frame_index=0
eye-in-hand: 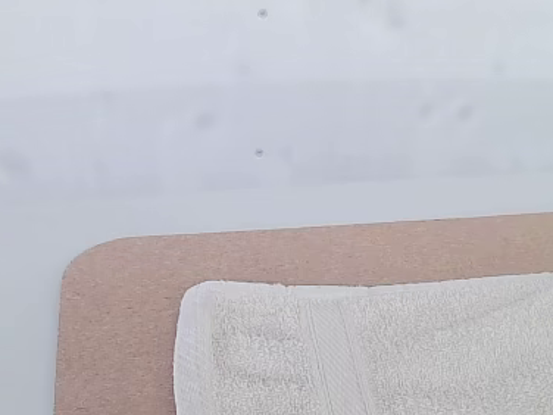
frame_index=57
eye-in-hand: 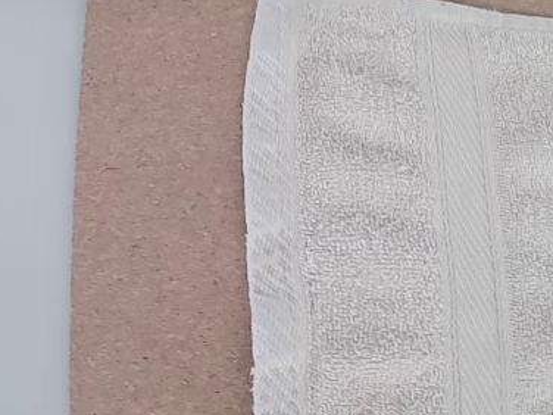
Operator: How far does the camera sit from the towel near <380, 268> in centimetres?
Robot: About 26.6 cm.
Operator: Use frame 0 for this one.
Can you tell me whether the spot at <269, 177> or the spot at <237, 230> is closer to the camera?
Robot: The spot at <237, 230>.
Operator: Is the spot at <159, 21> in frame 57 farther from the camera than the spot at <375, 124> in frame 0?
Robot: No.
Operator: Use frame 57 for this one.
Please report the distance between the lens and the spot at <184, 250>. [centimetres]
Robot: About 26.2 cm.
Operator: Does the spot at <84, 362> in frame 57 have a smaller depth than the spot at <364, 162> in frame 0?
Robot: Yes.
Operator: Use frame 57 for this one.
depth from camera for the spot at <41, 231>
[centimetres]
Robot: About 26.1 cm.
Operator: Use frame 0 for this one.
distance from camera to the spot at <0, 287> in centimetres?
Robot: About 41.8 cm.
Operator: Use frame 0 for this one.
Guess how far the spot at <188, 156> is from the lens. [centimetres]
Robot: About 80.8 cm.
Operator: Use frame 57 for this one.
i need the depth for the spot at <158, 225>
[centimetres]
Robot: About 26.4 cm.
